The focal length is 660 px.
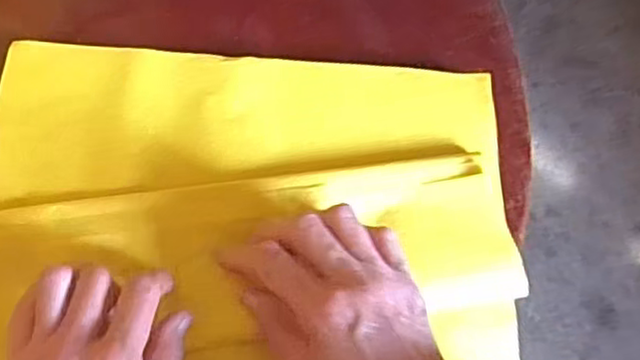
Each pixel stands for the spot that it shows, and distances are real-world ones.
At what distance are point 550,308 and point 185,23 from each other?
27.11 inches

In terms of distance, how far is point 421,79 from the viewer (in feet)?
1.655

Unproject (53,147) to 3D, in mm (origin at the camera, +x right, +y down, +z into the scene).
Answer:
(-181, -22, 425)

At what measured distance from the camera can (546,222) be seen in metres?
1.036

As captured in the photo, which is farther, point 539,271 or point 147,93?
point 539,271

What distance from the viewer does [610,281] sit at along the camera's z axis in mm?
1086

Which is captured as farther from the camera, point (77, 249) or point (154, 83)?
point (154, 83)

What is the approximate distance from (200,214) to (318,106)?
115mm

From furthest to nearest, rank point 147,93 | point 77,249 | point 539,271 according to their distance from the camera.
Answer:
1. point 539,271
2. point 147,93
3. point 77,249

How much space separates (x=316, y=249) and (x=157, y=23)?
241mm

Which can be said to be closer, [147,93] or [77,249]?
[77,249]

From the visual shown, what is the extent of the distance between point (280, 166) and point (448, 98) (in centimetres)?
13.7

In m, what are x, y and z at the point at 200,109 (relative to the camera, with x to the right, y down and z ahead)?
(-0.085, -0.050, 0.456)

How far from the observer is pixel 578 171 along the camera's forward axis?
111.7cm

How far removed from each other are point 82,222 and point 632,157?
0.957 metres

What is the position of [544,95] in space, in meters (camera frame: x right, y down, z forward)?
(0.344, -0.138, 1.133)

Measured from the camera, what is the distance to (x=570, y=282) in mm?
1007

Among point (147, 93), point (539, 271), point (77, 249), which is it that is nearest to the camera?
point (77, 249)

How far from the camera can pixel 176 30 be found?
19.91 inches

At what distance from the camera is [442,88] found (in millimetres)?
503

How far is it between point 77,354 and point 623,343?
90.3 centimetres

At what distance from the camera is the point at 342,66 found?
0.497m

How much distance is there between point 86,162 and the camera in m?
0.426
